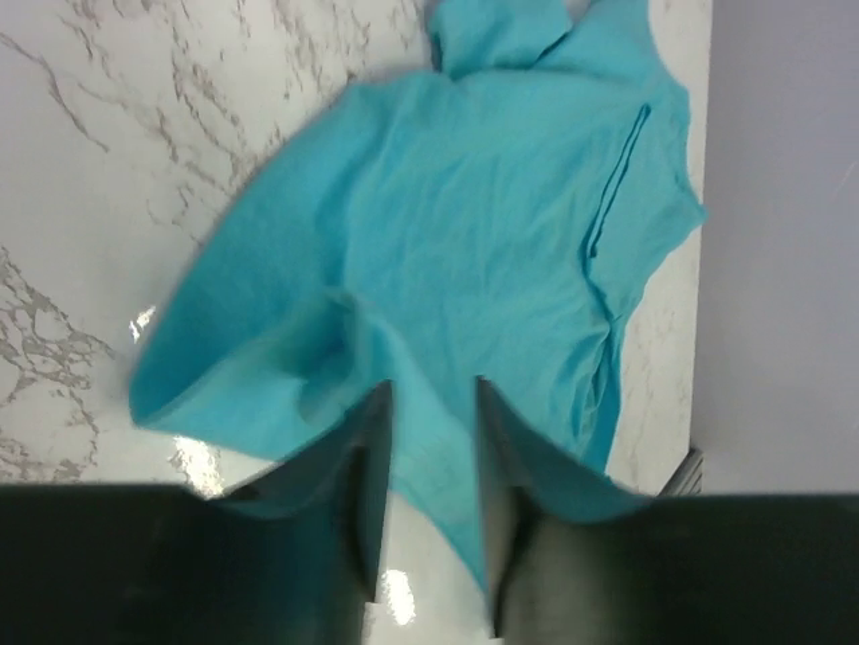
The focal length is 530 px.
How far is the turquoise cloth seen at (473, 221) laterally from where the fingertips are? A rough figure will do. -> right: 1 in
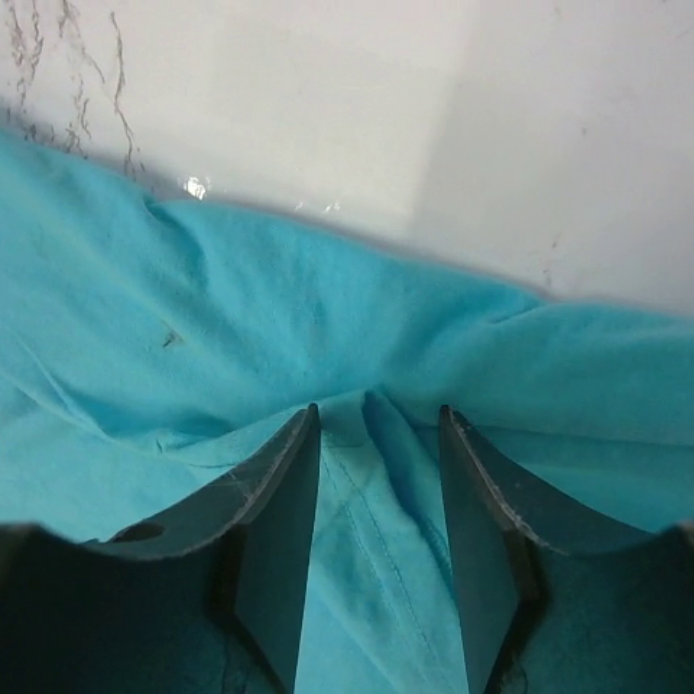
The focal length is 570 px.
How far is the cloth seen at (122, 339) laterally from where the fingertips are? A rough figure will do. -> left: 3 in
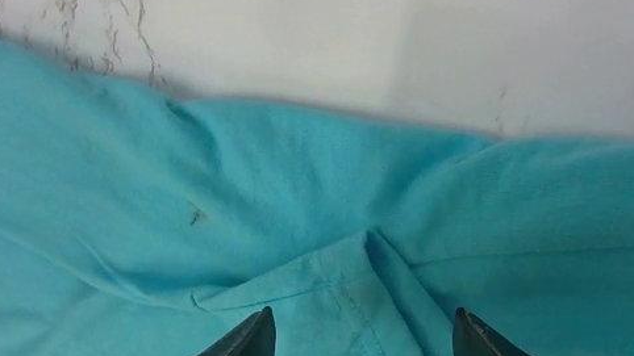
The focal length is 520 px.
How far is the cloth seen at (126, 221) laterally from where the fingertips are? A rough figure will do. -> left: 4 in
